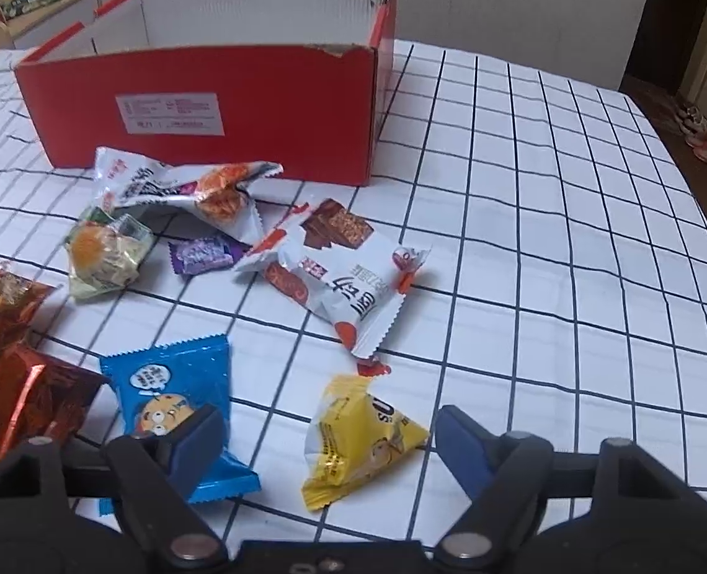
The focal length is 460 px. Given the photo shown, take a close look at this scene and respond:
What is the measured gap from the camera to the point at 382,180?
327 millimetres

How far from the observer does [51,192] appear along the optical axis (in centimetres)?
31.7

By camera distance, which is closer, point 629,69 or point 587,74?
point 587,74

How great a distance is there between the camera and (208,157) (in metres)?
0.31

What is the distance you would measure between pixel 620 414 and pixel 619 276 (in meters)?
0.10

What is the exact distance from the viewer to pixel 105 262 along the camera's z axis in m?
0.23

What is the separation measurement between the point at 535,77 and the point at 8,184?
0.56 metres

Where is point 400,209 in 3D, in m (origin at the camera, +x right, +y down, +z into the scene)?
(0.032, -0.052, 0.307)

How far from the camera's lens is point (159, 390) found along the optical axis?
186 millimetres

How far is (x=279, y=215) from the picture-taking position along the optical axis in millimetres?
300

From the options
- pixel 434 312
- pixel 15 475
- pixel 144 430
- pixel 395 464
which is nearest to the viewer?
pixel 15 475

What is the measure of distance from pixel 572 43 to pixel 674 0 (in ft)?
6.18

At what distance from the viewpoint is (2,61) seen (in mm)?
542

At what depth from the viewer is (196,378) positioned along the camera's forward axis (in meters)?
0.21

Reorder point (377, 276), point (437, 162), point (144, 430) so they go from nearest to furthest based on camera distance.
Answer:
point (144, 430) → point (377, 276) → point (437, 162)

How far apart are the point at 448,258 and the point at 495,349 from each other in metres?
0.07

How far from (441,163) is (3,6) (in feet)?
3.36

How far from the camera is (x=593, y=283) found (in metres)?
0.27

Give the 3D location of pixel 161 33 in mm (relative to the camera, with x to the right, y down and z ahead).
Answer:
(-210, -287, 429)

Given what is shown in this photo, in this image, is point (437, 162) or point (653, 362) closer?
point (653, 362)

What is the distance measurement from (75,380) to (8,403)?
0.114ft

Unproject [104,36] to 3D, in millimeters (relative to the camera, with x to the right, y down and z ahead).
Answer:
(-238, -248, 355)
